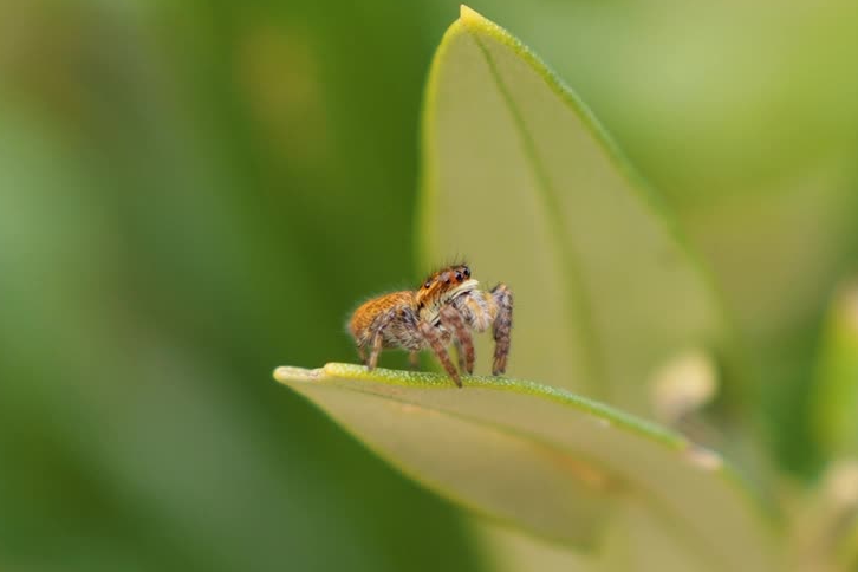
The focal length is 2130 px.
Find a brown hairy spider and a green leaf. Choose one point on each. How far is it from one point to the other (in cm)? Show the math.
Brown hairy spider: pixel (437, 320), depth ≈ 8.4 cm
Green leaf: pixel (548, 460), depth ≈ 8.4 cm
Difference across the image ≈ 0.7 cm
Depth difference = 8.4 − 8.4 = 0.0 cm
Distance = √(difference across the image² + depth difference²) = √(0.7² + 0.0²) = 0.7 cm
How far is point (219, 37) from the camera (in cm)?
11.1
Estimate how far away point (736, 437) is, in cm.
9.7
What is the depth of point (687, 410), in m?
0.094
